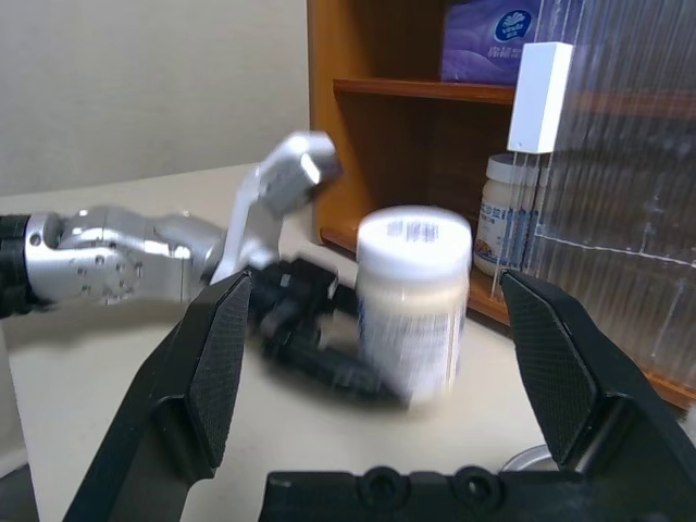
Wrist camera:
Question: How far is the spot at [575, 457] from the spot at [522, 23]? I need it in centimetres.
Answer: 26.2

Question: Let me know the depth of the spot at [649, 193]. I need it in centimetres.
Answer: 22.1

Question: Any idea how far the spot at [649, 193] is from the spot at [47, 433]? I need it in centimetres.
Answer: 34.8

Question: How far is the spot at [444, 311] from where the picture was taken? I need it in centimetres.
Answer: 19.6

